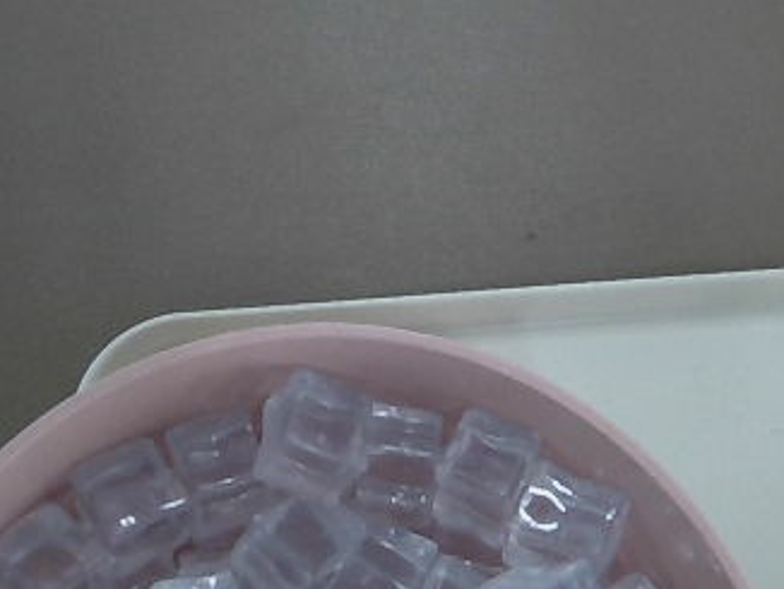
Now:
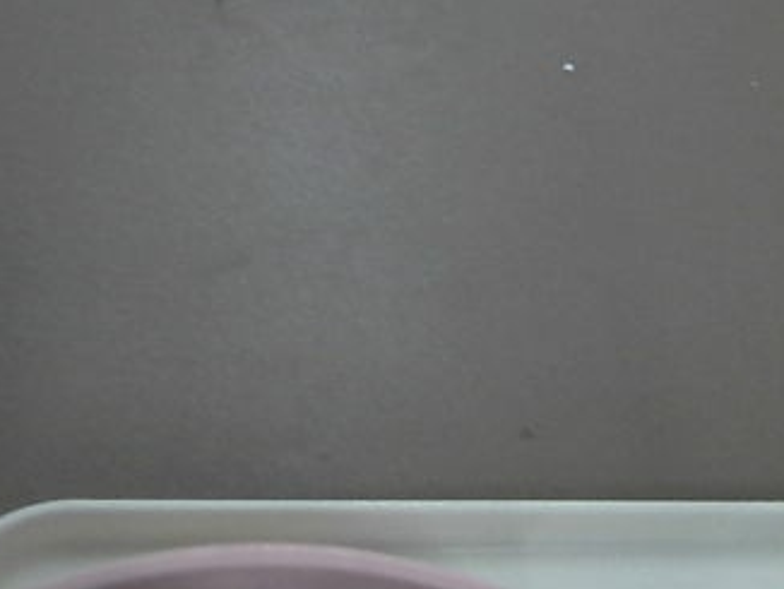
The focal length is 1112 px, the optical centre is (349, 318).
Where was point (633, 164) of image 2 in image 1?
[618, 4]
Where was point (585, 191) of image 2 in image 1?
[576, 32]
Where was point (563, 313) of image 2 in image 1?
[559, 137]
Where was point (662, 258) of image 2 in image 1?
[644, 82]
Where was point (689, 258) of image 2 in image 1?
[667, 80]
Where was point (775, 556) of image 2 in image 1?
[735, 316]
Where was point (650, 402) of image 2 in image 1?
[632, 203]
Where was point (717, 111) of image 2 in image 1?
out of view
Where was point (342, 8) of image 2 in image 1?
out of view
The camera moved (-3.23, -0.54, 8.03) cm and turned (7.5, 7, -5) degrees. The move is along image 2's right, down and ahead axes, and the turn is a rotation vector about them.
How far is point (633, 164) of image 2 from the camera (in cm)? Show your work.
Match in image 1: (618, 4)
Lens distortion: small
Corrected for the turn = (618, 4) rotated by (-7.5, -7, 5) degrees = (491, 179)
Shift in x = 491 - 633 = -142 px
Pixels from centre = 491 - 349 = 142 px
Depth = (focal length * move right - pixels from centre * move ahead) / shift = (1112 * (-3.23) - 142 * 8.03) / (-142) = (-3591.76 - 1140.26) / (-142) = -4732.02 / (-142) = 33.3 cm
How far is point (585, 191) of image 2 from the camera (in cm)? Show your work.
Match in image 1: (576, 32)
Lens distortion: small
Corrected for the turn = (576, 32) rotated by (-7.5, -7, 5) degrees = (450, 201)
Shift in x = 450 - 585 = -135 px
Pixels from centre = 450 - 349 = 101 px
Depth = (focal length * move right - pixels from centre * move ahead) / shift = (1112 * (-3.23) - 101 * 8.03) / (-135) = (-3591.76 - 811.03) / (-135) = -4402.79 / (-135) = 32.6 cm
